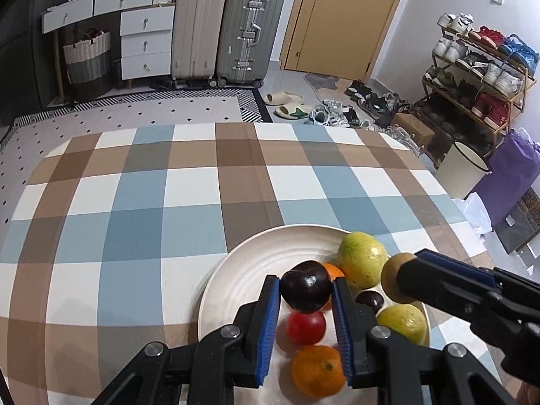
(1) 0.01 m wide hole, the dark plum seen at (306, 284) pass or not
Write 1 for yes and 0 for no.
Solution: 0
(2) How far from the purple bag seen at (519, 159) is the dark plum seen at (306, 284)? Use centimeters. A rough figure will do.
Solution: Estimated: 136 cm.
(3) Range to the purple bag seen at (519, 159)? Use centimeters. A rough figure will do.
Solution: 91 cm.
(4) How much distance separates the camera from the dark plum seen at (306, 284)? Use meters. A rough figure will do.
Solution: It's about 0.12 m away.
